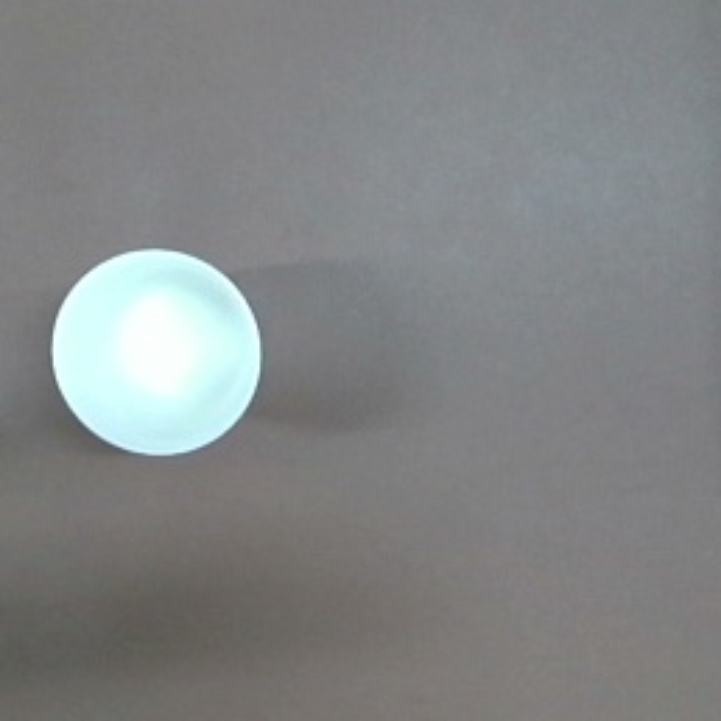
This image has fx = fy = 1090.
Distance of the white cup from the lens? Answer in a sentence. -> The camera is 17.1 in from the white cup.
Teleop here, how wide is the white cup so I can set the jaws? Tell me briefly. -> Around 3.1 in across.
